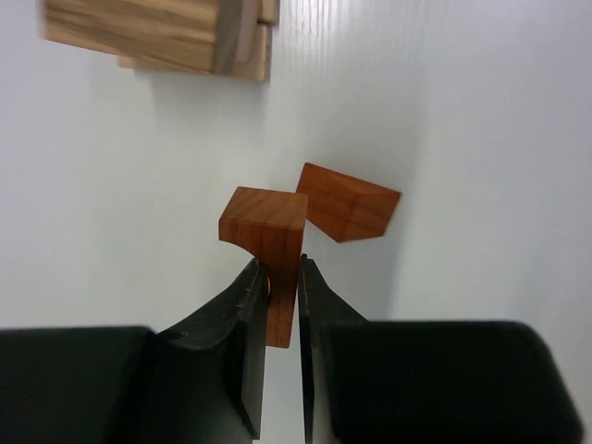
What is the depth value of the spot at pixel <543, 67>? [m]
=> Depth: 0.176 metres.
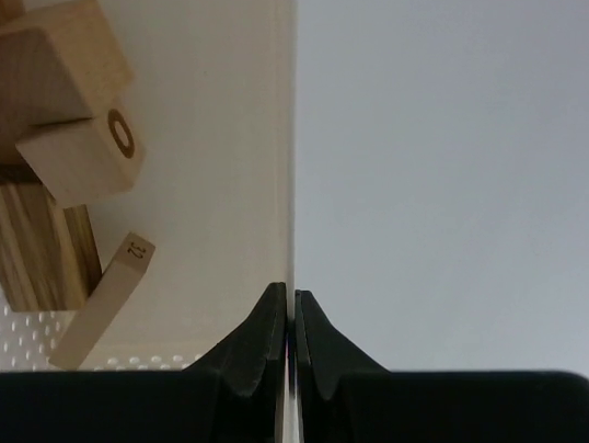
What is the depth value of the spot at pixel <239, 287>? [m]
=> Depth: 0.224 metres.
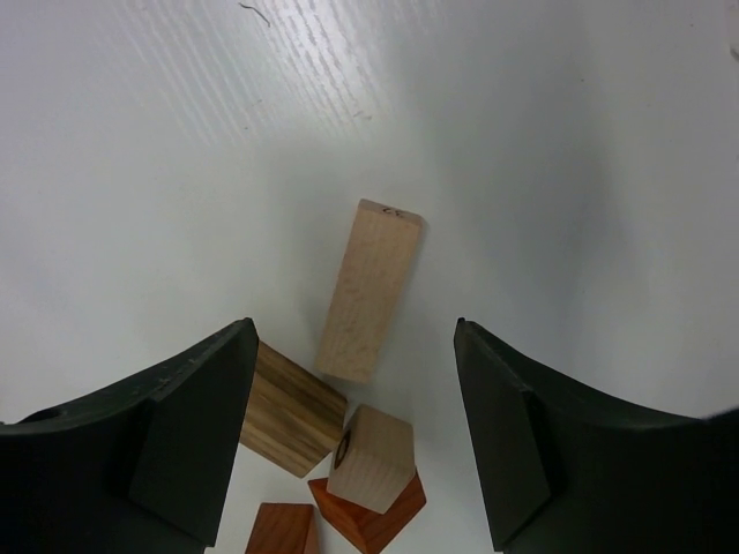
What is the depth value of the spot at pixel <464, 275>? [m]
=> Depth: 0.186 metres.
